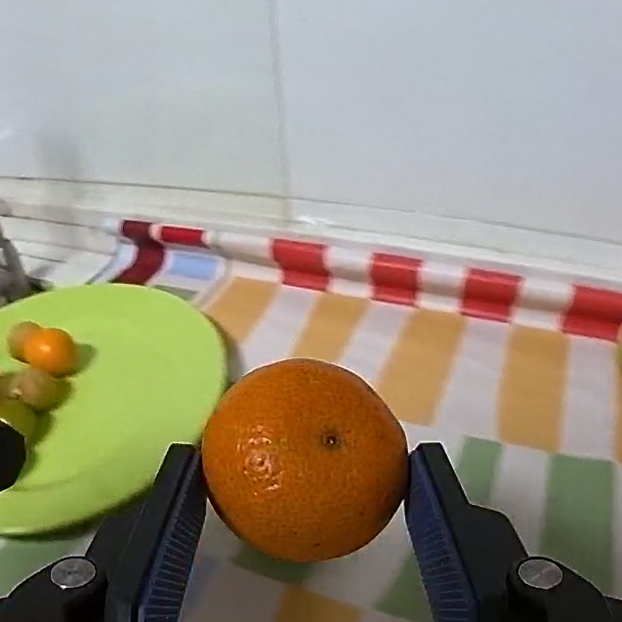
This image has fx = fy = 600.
For the rounder orange @ column 304, row 460, is its width over 8 centimetres? True or false? -> false
What's the camera's distance to the rounder orange @ column 304, row 460? -> Roughly 10.6 centimetres from the viewpoint.
